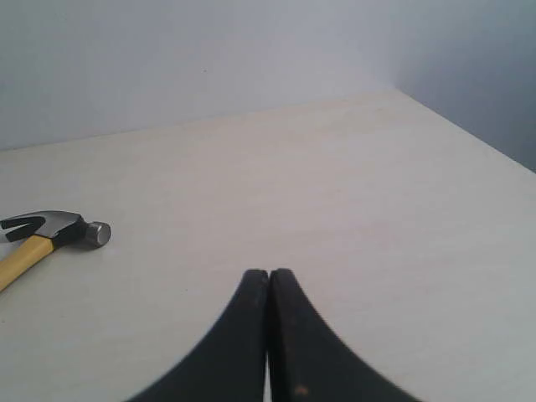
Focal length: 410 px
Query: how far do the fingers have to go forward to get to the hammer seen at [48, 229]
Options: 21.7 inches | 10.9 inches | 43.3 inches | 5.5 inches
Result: 10.9 inches
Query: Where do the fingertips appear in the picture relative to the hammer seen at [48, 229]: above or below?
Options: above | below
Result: below
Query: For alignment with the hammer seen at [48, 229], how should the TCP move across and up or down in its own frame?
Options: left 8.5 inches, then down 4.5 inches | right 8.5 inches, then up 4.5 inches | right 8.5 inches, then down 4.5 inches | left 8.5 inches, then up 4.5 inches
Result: left 8.5 inches, then down 4.5 inches
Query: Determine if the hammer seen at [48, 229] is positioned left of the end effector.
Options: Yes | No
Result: Yes
